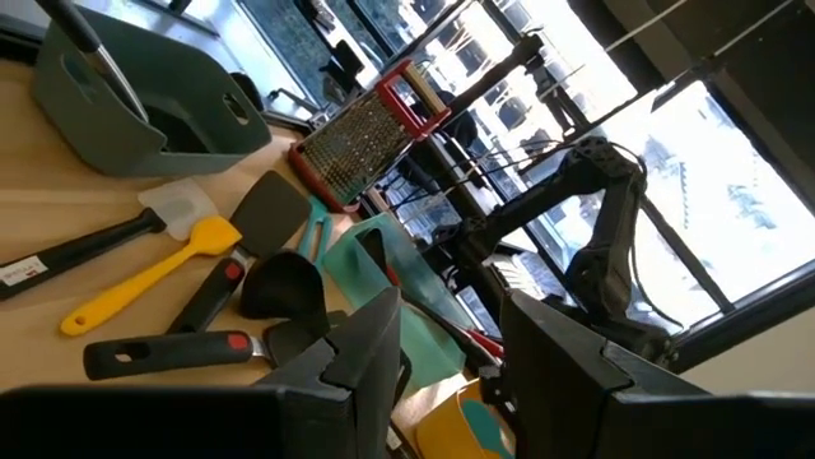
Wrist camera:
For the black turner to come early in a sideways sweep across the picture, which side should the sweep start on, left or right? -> left
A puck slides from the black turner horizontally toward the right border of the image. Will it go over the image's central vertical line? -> yes
